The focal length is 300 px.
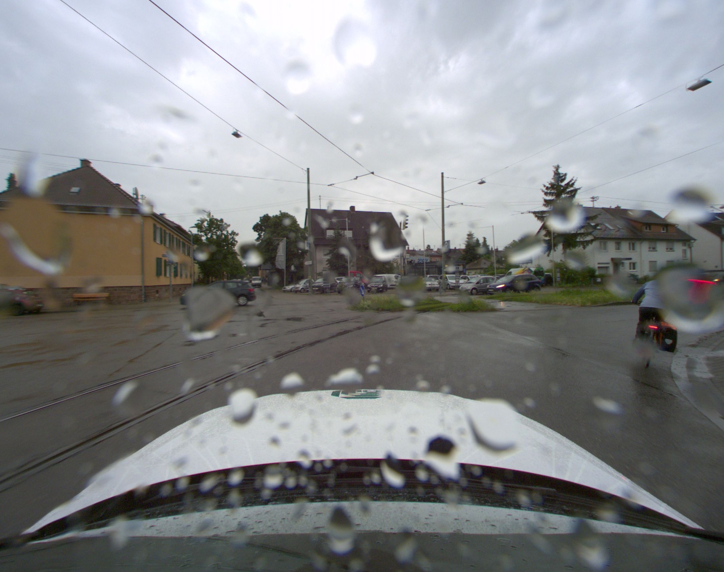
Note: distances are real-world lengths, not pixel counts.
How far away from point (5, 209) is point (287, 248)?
26162mm

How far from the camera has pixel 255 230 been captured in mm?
48155

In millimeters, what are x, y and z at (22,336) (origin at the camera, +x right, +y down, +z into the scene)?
(-9931, 1452, 8516)

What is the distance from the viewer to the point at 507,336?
754 cm

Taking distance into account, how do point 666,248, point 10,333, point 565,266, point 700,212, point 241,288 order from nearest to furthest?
point 10,333 < point 241,288 < point 565,266 < point 666,248 < point 700,212

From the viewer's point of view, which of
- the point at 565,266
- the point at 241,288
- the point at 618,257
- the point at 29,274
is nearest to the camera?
the point at 241,288

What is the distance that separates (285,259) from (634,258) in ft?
161

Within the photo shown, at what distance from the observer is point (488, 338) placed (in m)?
7.48

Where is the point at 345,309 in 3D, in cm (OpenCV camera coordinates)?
(-78, 108, 1393)

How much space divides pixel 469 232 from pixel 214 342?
75.0m

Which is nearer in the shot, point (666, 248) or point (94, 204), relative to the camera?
point (94, 204)

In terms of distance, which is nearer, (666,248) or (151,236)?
(151,236)

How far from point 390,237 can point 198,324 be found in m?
47.9

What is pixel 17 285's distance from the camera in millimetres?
19519

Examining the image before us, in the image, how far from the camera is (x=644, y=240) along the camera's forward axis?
4471 cm

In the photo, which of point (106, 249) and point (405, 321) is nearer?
point (405, 321)

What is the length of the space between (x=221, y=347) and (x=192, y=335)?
7.53ft

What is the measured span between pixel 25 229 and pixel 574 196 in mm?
52319

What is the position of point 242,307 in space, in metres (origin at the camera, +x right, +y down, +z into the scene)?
(-6.50, 1.14, 16.18)

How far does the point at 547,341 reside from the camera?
23.1 feet

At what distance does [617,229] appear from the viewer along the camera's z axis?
4384cm

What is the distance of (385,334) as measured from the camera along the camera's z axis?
8062 mm

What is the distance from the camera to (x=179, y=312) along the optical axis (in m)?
14.4
